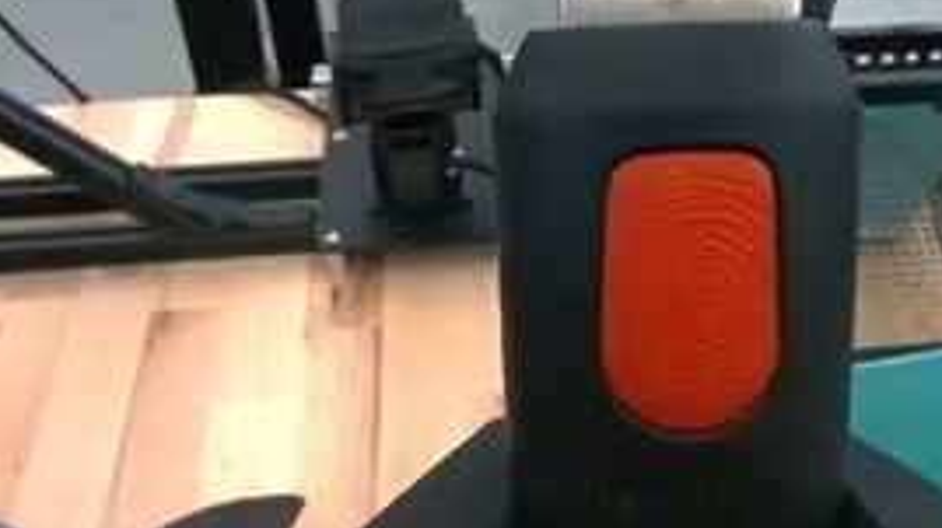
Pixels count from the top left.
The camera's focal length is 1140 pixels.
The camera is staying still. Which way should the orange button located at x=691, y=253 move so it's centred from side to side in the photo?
Left.
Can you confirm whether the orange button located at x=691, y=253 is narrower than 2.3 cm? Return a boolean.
True
